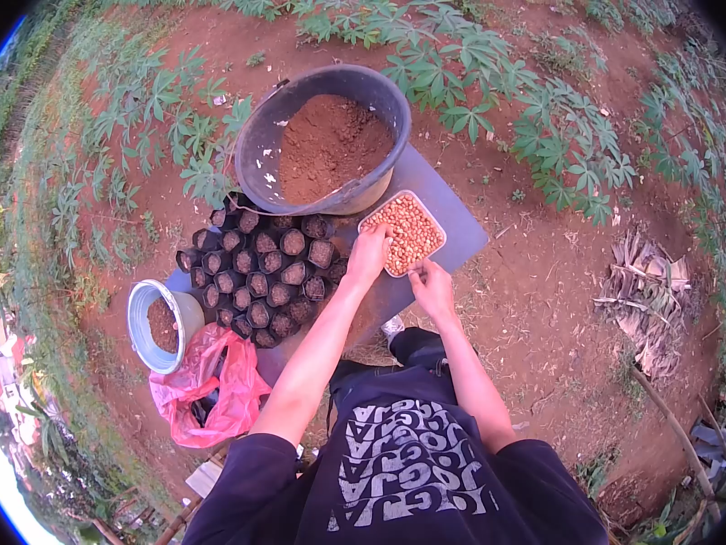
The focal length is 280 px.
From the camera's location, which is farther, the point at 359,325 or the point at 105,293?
the point at 105,293

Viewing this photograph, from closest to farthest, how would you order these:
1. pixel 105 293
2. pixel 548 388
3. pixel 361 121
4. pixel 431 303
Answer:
pixel 431 303, pixel 361 121, pixel 548 388, pixel 105 293

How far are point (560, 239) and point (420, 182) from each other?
1.164 metres

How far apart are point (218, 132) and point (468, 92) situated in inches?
60.05

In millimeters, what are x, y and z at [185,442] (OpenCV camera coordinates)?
(-543, 511, 602)

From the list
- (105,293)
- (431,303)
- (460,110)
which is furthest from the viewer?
(105,293)

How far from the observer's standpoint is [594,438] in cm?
129.6

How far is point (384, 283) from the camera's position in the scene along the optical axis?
0.638 meters

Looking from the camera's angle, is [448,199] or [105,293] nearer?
[448,199]

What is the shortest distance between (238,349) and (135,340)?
0.337 m

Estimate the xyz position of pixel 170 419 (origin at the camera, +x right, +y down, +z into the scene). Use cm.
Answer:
(-58.8, 44.2, 61.0)

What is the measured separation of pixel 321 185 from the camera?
56.1 cm

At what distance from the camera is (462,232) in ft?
1.925

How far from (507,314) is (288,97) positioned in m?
1.384

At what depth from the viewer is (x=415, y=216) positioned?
1.971ft

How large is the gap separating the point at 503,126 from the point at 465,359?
1411 mm

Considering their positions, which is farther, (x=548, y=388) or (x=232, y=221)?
(x=548, y=388)

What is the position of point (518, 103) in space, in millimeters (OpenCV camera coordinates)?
(903, -995, 1217)

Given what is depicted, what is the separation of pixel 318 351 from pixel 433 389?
0.218 m

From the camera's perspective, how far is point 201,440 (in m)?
0.606

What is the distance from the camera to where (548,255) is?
1.282 meters

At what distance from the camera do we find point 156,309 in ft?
2.169

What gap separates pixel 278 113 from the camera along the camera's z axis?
494 mm
